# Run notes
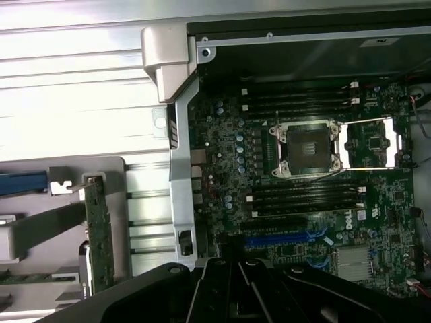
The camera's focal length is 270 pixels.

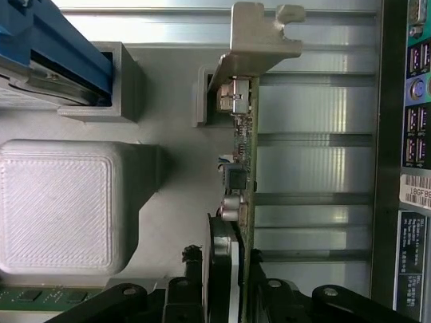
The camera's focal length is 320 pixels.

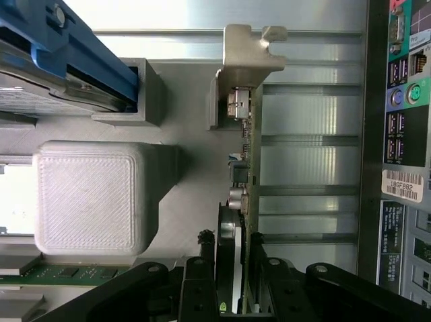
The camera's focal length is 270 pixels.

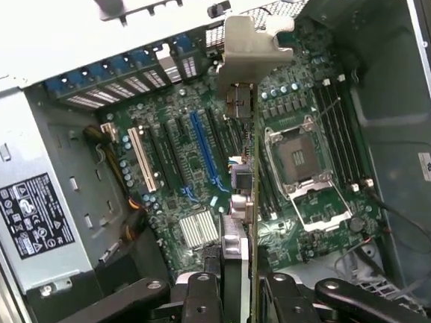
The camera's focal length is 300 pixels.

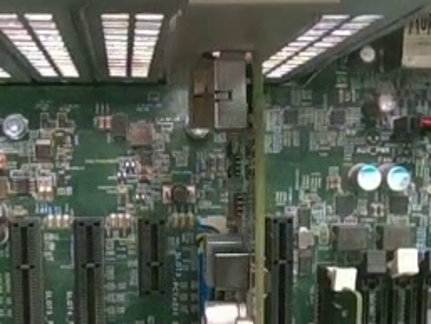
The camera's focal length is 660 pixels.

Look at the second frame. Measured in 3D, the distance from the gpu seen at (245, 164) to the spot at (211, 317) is 6.6 centimeters.
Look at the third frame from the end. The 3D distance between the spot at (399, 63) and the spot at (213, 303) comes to 19.0 centimeters.
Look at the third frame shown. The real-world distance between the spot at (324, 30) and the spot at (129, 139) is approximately 16.9 centimeters.
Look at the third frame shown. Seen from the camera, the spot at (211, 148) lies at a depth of 20.2 centimeters.
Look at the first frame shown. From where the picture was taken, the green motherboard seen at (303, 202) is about 35.2 centimeters away.
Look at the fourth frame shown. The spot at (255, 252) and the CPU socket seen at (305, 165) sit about 29.0 centimeters from each other.
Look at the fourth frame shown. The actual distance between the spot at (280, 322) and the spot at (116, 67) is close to 25.4 centimeters.
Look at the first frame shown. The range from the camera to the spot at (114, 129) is 36.5 centimeters.
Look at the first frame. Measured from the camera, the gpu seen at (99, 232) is 31.1 centimeters away.
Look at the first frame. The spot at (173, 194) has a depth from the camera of 20.3 centimeters.
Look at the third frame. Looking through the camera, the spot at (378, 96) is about 18.7 centimeters away.
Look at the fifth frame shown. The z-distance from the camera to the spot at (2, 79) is 20.3 centimeters.
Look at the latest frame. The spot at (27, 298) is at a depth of 20.7 centimeters.
